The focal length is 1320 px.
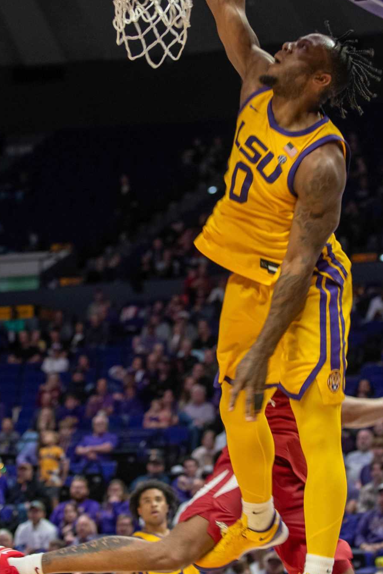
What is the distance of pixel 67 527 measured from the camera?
1315 cm

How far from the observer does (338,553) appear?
5.49 meters

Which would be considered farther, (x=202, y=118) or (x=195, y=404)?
(x=202, y=118)

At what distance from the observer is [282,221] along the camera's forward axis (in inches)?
211

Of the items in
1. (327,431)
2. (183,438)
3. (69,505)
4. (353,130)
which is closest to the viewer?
(327,431)

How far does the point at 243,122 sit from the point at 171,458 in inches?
407

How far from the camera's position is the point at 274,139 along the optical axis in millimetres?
5343

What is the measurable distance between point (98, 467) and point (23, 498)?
121 cm

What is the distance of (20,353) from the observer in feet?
69.9

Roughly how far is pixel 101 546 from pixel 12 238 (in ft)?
71.8

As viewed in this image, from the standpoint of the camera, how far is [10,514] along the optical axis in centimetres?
1461

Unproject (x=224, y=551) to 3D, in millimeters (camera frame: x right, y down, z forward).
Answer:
(146, 1164, 5839)

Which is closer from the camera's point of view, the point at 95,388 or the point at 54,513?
the point at 54,513

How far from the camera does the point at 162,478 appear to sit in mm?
14400

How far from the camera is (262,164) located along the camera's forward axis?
17.5 ft

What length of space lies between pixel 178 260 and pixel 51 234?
15.1 ft

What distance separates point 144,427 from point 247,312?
1205 cm

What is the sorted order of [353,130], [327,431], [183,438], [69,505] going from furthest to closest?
1. [353,130]
2. [183,438]
3. [69,505]
4. [327,431]

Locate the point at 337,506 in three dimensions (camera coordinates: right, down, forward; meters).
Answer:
(0.57, 0.86, 5.18)

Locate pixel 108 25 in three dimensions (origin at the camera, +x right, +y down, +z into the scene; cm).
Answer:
(-167, -526, 2638)

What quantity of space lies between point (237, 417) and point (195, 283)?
52.4ft

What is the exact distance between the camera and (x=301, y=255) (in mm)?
5061

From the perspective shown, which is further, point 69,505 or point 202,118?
point 202,118
